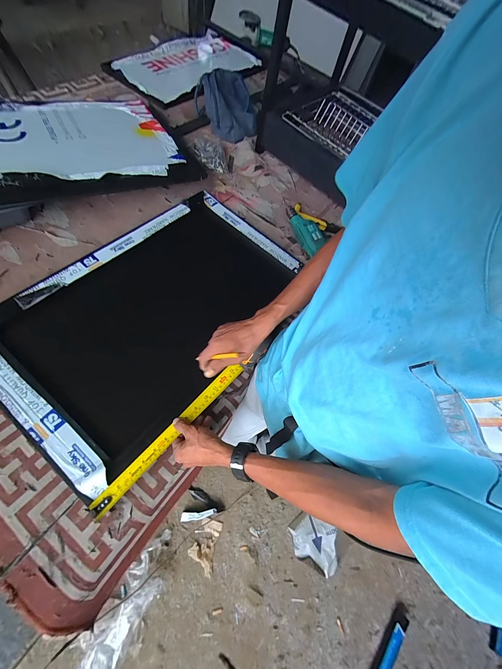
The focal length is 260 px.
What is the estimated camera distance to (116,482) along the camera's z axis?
435mm

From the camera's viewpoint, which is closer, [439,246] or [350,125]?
[439,246]

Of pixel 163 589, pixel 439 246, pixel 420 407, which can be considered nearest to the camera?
pixel 439 246

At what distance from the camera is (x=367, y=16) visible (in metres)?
0.79

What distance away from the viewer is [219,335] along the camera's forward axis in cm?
43.5

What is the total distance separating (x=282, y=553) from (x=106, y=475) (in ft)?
3.18

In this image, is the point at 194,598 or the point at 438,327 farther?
the point at 194,598

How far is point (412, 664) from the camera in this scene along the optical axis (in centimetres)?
93.5

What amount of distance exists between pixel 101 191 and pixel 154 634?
1420mm

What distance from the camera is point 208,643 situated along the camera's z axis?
0.90m

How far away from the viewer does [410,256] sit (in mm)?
206

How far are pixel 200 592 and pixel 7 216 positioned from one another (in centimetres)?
133.4

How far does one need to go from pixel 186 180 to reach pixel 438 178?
0.76 meters

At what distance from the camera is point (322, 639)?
3.076 feet

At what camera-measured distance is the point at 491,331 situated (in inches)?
6.11

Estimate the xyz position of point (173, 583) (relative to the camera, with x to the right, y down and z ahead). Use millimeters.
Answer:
(-287, 919, 947)

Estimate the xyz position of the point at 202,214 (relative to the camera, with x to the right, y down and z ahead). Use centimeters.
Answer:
(-14.3, -35.2, 75.0)

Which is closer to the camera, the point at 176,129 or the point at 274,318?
the point at 274,318

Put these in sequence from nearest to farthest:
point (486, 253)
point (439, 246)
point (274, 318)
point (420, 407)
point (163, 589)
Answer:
1. point (486, 253)
2. point (439, 246)
3. point (420, 407)
4. point (274, 318)
5. point (163, 589)

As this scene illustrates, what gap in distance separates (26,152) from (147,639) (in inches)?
61.96

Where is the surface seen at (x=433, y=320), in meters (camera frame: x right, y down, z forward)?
(0.139, -0.011, 0.195)

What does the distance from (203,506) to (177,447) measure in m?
0.81

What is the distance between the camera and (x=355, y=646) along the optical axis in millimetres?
945
